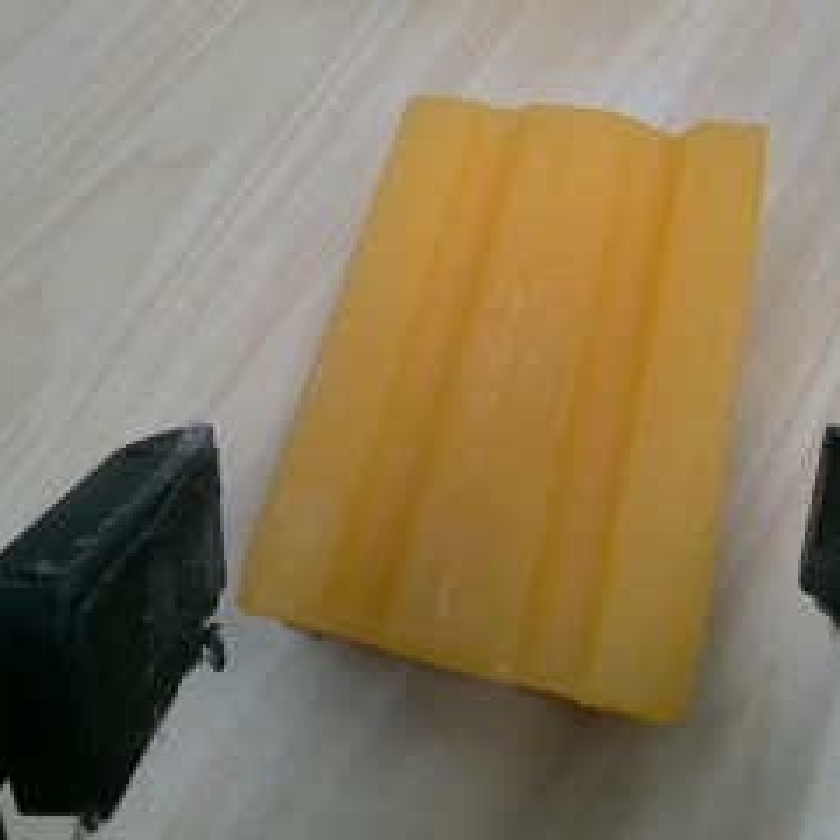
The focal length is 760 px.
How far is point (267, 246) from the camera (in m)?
0.18
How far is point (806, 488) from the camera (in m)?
0.14
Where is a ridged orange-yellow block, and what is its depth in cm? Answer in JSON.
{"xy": [491, 523], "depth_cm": 11.8}
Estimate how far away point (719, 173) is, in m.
0.14
